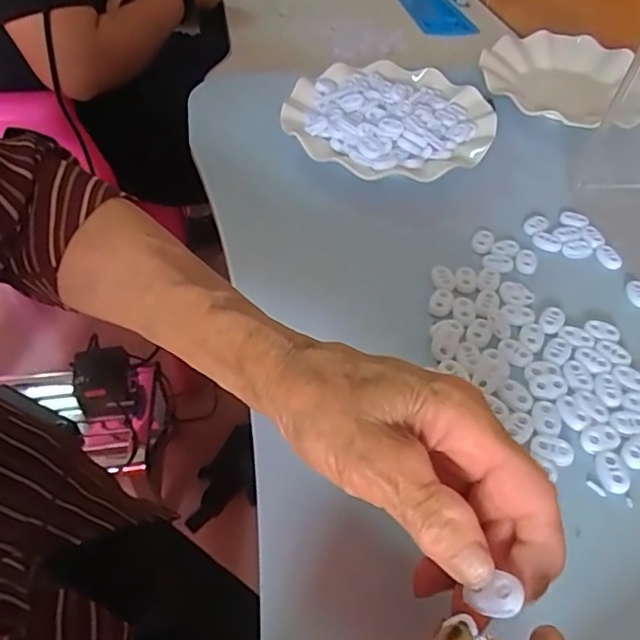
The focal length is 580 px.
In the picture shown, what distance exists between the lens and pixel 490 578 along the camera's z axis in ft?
0.678

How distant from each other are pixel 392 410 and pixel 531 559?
71 millimetres

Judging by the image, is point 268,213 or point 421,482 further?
point 268,213

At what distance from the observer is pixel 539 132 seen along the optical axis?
525 millimetres

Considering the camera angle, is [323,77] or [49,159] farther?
[323,77]

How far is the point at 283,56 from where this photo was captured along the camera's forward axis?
0.870 m

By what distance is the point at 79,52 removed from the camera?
0.726 meters

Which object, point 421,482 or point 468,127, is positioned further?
point 468,127

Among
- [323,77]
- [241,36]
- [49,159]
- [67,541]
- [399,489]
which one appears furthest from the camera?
[241,36]

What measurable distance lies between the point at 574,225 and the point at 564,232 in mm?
14

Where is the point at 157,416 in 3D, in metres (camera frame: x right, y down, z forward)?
(-0.278, 0.164, 1.044)

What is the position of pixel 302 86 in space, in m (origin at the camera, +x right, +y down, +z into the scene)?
(-0.016, -0.219, 0.534)

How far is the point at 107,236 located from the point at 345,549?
0.641ft

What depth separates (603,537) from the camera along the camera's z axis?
0.280m

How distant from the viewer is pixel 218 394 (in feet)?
3.934

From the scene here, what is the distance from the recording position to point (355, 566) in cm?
27.8

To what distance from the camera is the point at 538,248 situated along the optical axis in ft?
1.394

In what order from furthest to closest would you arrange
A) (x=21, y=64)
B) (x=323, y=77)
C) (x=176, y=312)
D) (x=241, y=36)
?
1. (x=241, y=36)
2. (x=21, y=64)
3. (x=323, y=77)
4. (x=176, y=312)

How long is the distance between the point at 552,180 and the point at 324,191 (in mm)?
196

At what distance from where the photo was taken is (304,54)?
850mm

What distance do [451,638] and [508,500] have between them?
0.049 metres

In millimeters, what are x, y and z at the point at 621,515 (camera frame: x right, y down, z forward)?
(150, 97, 287)

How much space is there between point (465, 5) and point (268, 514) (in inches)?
40.20
